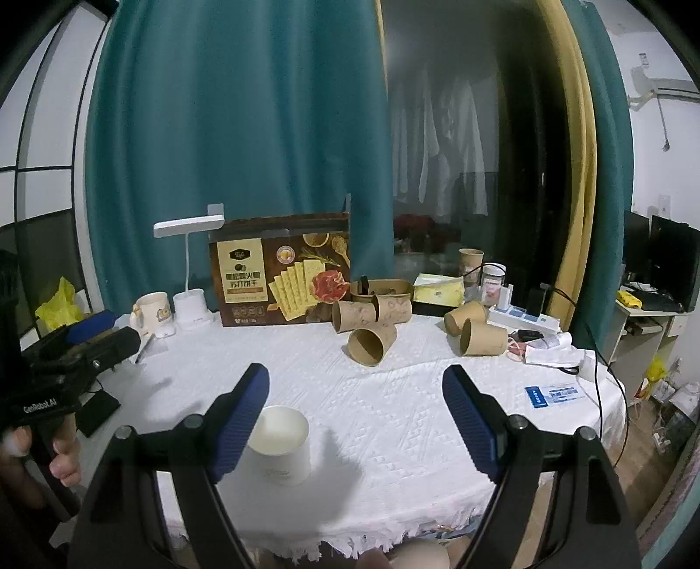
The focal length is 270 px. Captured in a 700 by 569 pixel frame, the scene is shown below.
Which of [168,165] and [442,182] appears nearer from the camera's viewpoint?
[168,165]

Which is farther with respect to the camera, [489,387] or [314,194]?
[314,194]

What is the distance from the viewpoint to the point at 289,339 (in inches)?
22.89

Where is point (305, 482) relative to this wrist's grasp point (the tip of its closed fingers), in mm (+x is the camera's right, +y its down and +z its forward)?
(-57, 189, 130)

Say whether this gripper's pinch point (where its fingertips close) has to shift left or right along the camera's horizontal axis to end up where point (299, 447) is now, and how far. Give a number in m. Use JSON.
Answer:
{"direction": "left", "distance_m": 0.053}

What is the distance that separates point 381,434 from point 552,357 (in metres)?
0.380

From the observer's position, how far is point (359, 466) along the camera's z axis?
28.3 cm

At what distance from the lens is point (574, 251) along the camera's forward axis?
743 mm

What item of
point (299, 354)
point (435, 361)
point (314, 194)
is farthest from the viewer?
point (314, 194)

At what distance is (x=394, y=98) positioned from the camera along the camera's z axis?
3.166 feet

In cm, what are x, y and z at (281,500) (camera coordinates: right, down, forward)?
(-8.1, 23.6, 23.1)

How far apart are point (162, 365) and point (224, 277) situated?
256 millimetres

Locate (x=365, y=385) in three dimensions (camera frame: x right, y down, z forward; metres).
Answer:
(0.022, 0.155, 0.433)

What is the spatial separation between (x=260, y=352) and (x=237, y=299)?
0.530 ft

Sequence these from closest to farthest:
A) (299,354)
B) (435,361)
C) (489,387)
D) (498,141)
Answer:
(489,387), (435,361), (299,354), (498,141)

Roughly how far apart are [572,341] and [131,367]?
1.482 meters

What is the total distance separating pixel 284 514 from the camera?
0.701 ft

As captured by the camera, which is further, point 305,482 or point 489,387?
point 489,387

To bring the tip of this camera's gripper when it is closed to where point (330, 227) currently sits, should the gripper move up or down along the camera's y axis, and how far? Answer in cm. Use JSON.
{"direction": "up", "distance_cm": 18.4}

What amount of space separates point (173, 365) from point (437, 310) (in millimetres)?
629

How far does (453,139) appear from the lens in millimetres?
1215

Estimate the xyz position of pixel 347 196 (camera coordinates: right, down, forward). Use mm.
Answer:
(-13, -251, 664)

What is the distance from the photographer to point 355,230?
69.5 centimetres

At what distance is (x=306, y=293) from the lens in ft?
2.057

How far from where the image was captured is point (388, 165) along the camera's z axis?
610mm

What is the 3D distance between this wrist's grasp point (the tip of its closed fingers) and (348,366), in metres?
0.372

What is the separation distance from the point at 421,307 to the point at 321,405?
1.246 feet
